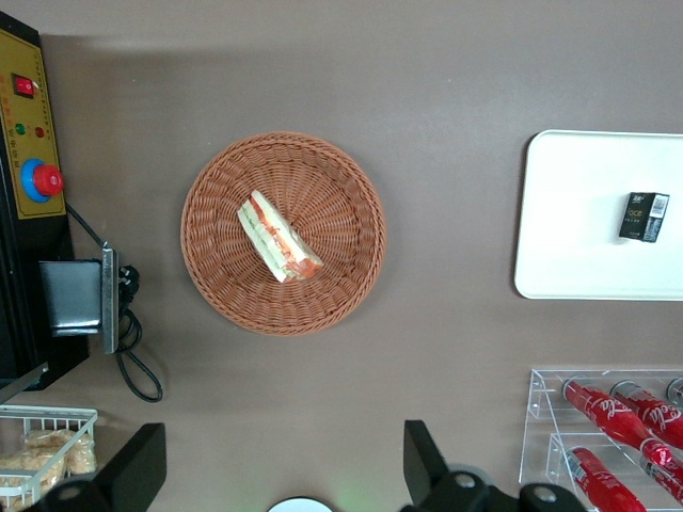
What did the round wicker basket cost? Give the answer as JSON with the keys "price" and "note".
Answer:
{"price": null, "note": "The photo does not show what the basket cost, so I can't tell."}
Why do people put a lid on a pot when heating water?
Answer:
A lid keeps heat in, so the water boils sooner.
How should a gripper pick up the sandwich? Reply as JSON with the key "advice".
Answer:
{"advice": "Grip it gently across its narrow sides and lift slowly, so the soft filling is not squashed."}
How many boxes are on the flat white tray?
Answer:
There is one box on the flat white tray.
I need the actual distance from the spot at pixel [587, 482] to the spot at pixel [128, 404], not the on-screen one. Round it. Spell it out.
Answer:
Seventy-three centimetres
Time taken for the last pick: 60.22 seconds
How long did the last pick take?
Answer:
60.22 seconds
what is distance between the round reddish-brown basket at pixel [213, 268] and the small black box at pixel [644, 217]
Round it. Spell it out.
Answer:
Sixty-six centimetres
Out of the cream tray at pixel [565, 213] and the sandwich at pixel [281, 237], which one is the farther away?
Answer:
The cream tray
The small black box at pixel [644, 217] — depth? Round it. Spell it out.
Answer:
Sixty-three centimetres
